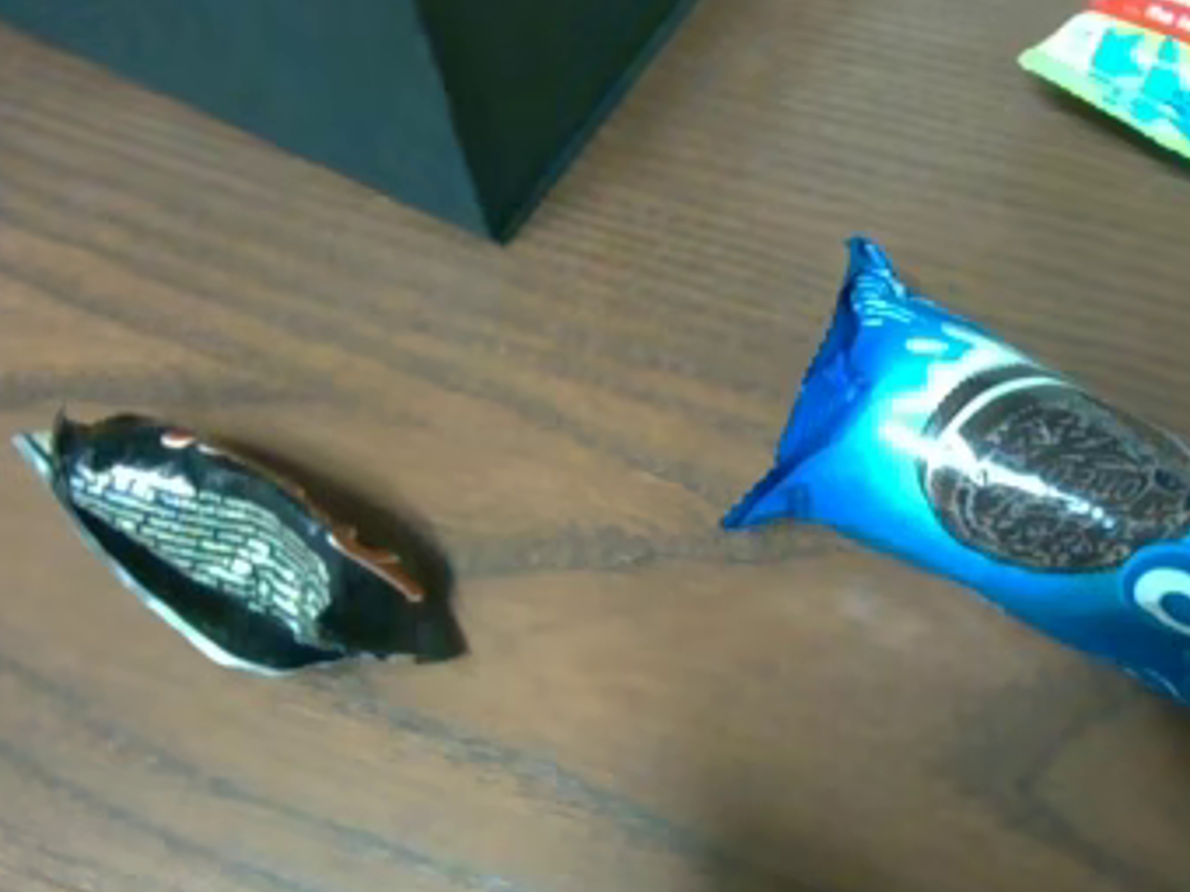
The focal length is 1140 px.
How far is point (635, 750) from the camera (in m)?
0.206
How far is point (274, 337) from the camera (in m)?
0.238
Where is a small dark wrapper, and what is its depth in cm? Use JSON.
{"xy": [246, 568], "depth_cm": 19.1}
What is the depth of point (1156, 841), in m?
0.200
